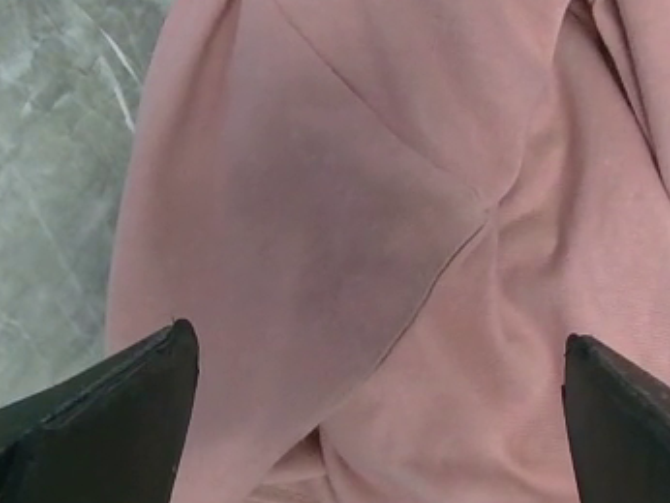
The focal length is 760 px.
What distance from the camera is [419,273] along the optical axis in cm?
19.3

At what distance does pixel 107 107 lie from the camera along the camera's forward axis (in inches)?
8.96

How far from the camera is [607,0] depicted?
20.6cm

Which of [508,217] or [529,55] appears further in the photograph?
[508,217]

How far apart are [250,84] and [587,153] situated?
0.10 meters

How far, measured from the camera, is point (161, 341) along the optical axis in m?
0.14

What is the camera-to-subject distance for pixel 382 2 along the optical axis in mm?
193

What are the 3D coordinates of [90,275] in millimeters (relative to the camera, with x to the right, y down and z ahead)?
(-71, 7, 230)

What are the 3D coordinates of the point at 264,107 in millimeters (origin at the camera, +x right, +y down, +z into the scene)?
(-18, -38, 202)

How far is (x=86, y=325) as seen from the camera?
23.1cm

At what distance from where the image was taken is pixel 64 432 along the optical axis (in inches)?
3.86

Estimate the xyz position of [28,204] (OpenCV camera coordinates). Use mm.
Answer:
(-86, -13, 223)

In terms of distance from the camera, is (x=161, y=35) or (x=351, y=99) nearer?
(x=351, y=99)

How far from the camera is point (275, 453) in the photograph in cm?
20.2

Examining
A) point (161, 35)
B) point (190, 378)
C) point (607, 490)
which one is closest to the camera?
point (607, 490)

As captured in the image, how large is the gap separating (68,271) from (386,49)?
4.43 inches

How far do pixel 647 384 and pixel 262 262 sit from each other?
0.12 meters

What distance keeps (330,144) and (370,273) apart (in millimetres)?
35

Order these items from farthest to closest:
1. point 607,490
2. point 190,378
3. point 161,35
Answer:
point 161,35 > point 190,378 > point 607,490

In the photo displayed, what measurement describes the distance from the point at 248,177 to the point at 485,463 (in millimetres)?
132

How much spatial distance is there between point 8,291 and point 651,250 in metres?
0.19

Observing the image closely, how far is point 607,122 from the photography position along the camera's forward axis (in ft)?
0.72

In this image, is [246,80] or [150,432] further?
[246,80]
